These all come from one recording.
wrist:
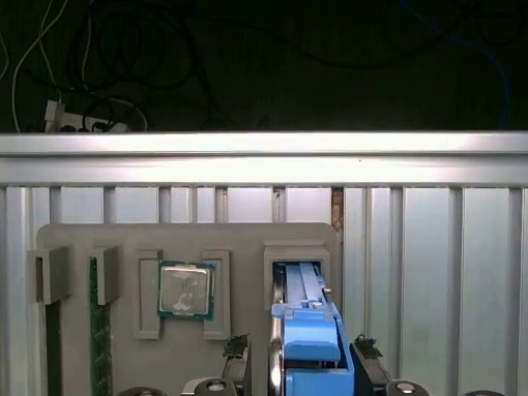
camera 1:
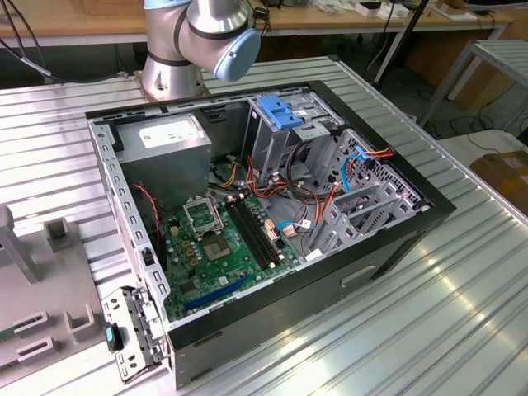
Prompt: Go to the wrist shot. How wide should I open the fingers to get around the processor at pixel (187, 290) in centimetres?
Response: 3.6 cm

